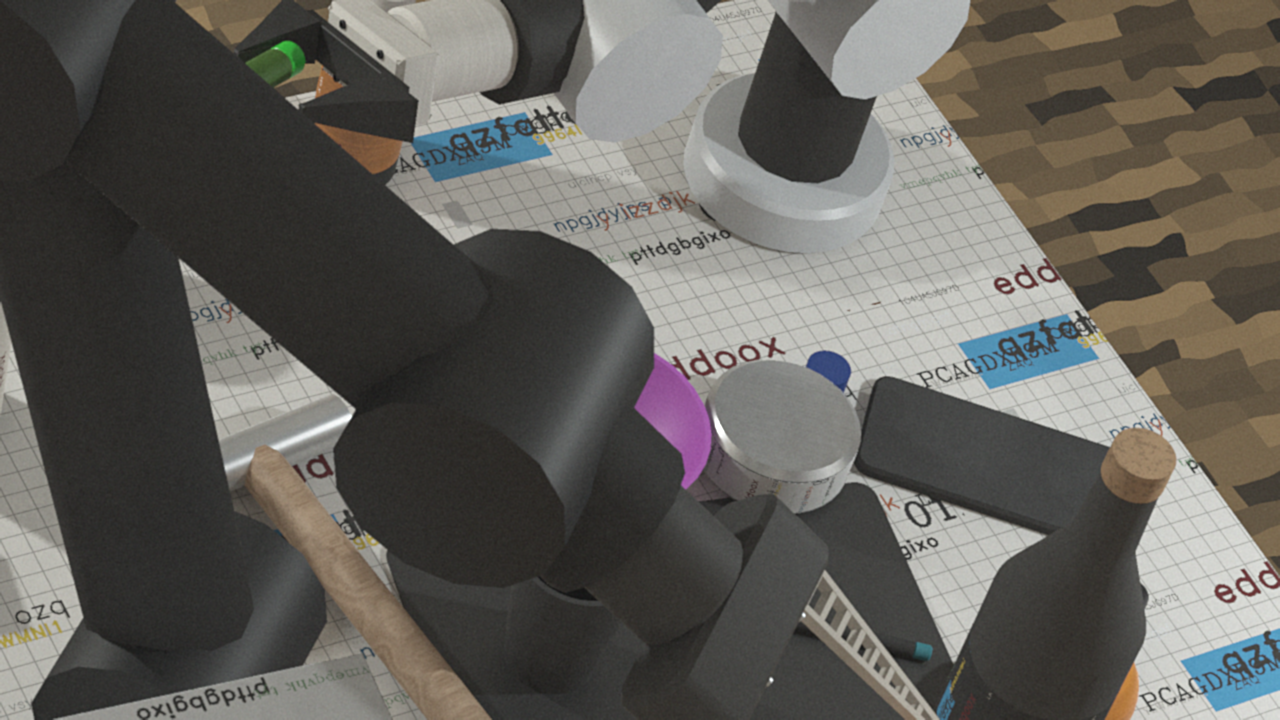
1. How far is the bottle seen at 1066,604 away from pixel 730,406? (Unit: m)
0.33 metres
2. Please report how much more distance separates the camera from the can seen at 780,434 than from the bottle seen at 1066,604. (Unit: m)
0.28 metres
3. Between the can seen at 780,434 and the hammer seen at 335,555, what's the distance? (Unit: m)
0.26 metres
